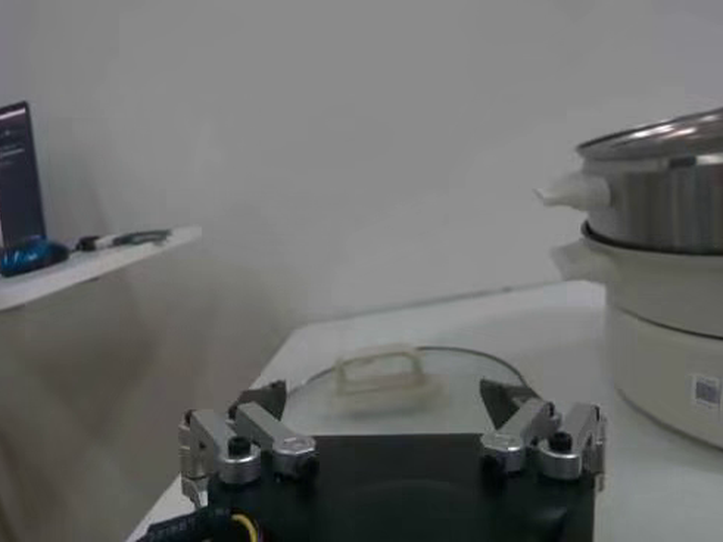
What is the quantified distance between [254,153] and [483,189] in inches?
14.66

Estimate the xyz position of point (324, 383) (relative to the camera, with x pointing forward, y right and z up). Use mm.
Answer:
(592, -45, -138)

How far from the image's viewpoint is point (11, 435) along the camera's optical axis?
1.026 meters

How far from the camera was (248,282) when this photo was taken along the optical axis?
0.850 meters

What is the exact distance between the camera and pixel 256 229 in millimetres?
823

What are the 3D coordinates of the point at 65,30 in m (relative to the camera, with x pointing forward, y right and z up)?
(0.790, -0.488, 0.396)

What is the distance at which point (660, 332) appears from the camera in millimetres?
349

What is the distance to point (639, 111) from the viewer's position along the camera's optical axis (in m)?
0.679

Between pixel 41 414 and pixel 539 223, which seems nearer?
pixel 539 223

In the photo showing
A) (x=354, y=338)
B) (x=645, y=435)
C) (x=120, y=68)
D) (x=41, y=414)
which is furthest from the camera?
(x=41, y=414)

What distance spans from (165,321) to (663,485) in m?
0.810

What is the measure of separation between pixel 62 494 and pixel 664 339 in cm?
120.3

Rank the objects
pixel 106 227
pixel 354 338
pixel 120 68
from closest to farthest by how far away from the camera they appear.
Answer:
1. pixel 354 338
2. pixel 120 68
3. pixel 106 227

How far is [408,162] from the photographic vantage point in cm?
75.5

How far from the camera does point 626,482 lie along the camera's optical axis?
1.091 ft

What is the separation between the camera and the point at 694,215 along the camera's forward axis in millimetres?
298

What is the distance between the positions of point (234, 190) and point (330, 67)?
25.3cm

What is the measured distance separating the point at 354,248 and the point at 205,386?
1.317 feet

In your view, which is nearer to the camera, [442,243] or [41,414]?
[442,243]

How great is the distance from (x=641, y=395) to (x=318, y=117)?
584 mm

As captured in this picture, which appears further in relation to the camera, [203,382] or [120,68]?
[203,382]

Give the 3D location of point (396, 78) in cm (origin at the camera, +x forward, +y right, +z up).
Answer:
(72.6, 5.3, 28.7)

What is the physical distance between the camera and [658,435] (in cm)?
37.1
